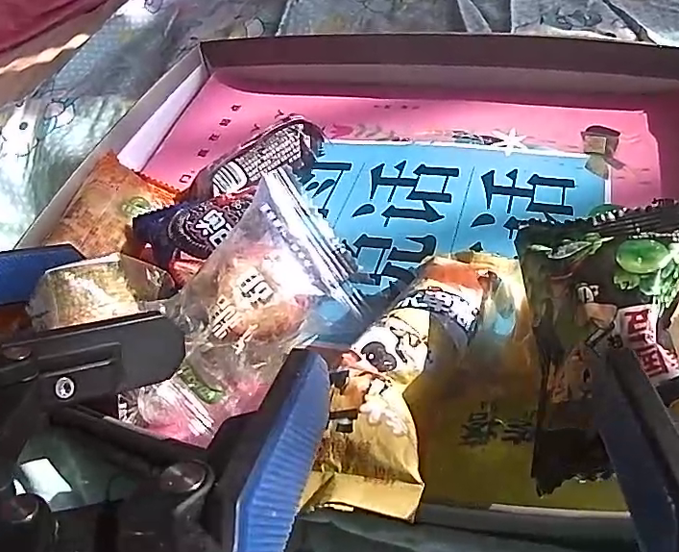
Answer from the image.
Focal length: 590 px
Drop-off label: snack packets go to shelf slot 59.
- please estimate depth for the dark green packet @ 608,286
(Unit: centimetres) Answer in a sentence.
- I'd say 12.7 cm.
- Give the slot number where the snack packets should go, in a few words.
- Shelf slot 59
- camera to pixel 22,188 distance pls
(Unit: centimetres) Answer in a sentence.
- It's roughly 32.2 cm from the lens.
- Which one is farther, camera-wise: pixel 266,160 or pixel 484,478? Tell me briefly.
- Pixel 266,160, I'd say.
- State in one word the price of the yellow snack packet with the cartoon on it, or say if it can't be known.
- Unknown
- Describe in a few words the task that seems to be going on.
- Picking up packaged snacks from a box
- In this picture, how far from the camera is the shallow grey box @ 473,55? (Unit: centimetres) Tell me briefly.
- 28.3 cm, roughly.
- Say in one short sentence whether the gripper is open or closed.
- The gripper is open.
